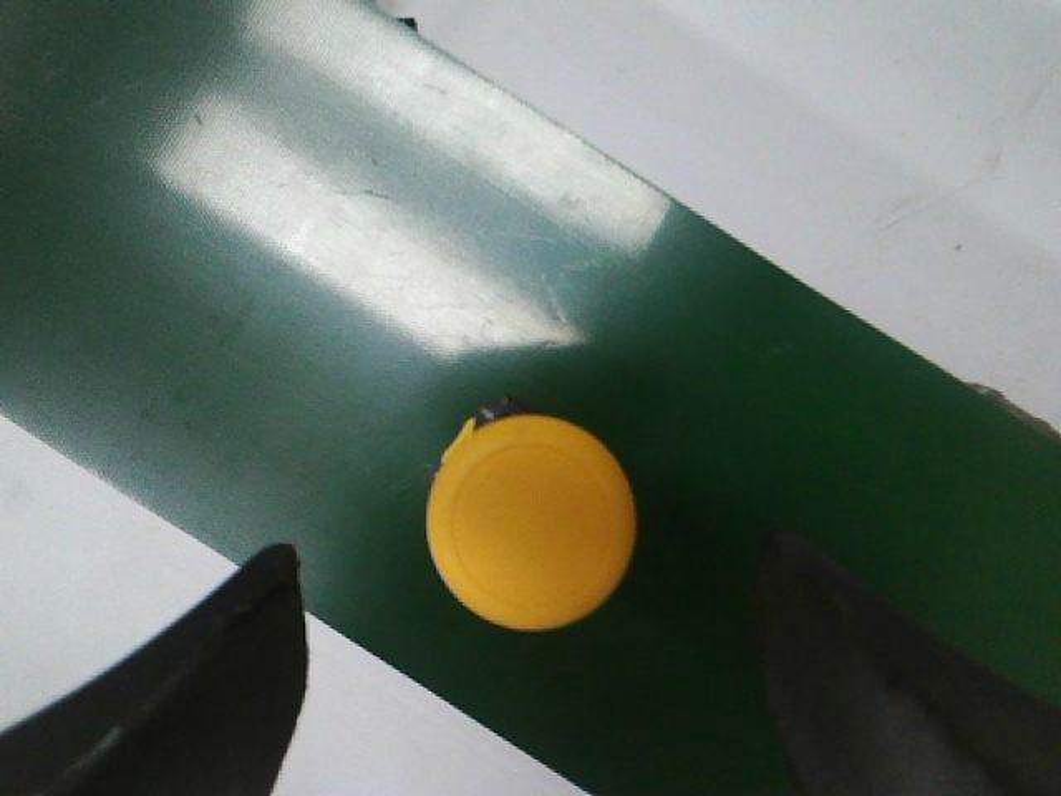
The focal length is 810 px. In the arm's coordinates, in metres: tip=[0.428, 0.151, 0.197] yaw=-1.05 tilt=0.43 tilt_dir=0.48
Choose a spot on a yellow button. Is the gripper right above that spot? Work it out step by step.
Yellow button: pixel (532, 523)
Going straight down, the gripper lands at: (541, 568)
Gap right in the picture ~ -0.001 m
Gap up in the picture ~ 0.008 m
Picture right, in the arm's axes = (cos(yaw), sin(yaw)) = (cos(-1.05), sin(-1.05)) = (0.498, -0.867)
Picture up, in the arm's axes = (-sin(yaw), cos(yaw)) = (0.867, 0.498)
Move = gap right * picture right + gap up * picture up = -0.001 * (0.498, -0.867) + 0.008 * (0.867, 0.498) = (0.006, 0.005) m
Target = tip + move = (0.428, 0.151) + (0.006, 0.005) = (0.434, 0.156) m
Length of the move = sqrt(0.006**2 + 0.005**2) = 0.008 m
Lined up (within 0.02 m)? 0.008 < 0.02, so yes
